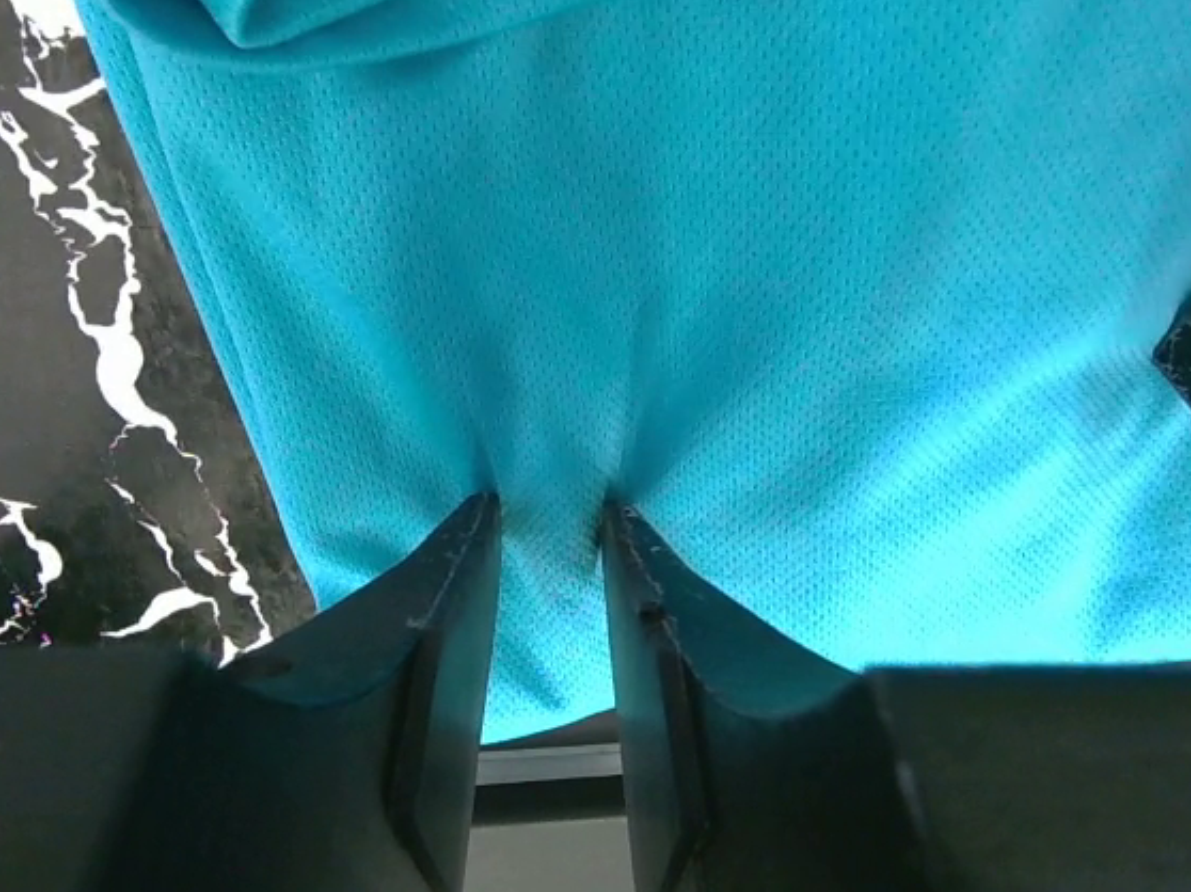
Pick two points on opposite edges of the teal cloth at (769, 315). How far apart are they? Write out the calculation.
Real span ≈ 15.6 cm
Edges: (203, 315), (1172, 315)
Apparent span = 1172 - 203 = 969 px
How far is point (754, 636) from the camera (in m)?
0.085
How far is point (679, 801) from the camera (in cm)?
7.5
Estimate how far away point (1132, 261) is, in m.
0.130
